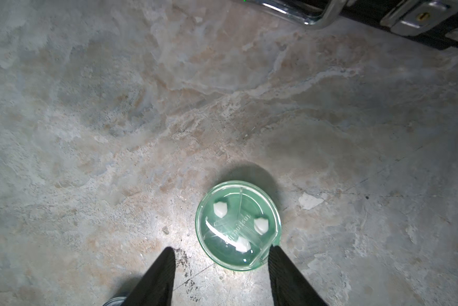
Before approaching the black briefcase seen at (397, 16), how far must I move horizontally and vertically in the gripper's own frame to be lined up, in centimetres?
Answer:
right: 12.3; up: 11.4
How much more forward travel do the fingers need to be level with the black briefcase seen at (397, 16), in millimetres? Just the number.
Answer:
86
